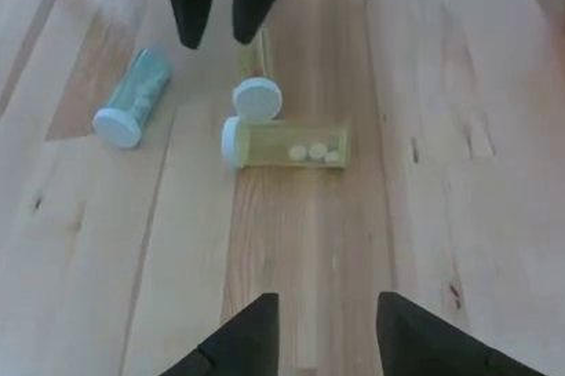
If the picture were rotated 90 degrees to the right, would the yellowish bottle at [292, 145] sit below or above the pale teal bottle at [121, 117]?

below

If the pale teal bottle at [121, 117] and the yellowish bottle at [292, 145] swapped places, which way would the yellowish bottle at [292, 145] have to move across the image, right or left?

left

